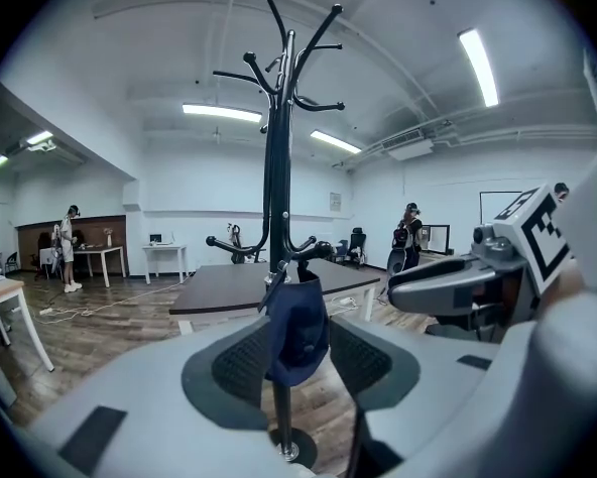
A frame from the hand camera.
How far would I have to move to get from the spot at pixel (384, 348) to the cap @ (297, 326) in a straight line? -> I'd say 0.17 meters.
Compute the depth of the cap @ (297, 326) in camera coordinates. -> Roughly 0.19 meters.
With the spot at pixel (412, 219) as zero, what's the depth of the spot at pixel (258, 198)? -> Around 1.71 meters, I think.
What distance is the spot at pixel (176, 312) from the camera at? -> Estimated at 0.48 meters.
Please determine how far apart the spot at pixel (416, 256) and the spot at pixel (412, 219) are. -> 0.58 meters
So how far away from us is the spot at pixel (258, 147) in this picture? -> Roughly 3.48 meters from the viewpoint.
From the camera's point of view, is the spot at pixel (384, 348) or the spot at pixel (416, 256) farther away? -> The spot at pixel (416, 256).
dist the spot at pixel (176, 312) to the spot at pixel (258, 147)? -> My estimate is 4.03 meters.
